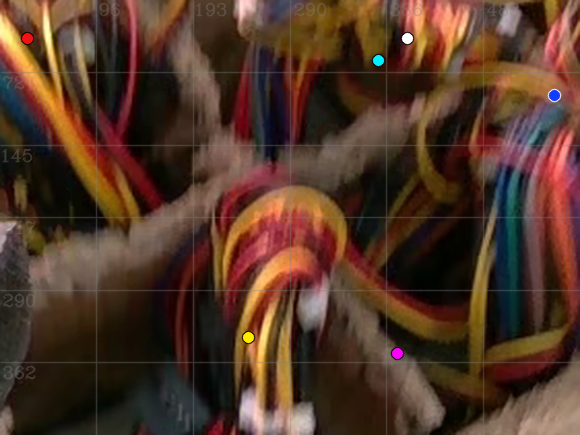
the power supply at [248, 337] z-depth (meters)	0.183
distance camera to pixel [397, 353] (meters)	0.219
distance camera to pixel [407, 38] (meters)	0.237
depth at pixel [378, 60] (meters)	0.244
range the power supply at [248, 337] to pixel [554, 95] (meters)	0.103
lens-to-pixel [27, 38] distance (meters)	0.221
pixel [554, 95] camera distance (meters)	0.228
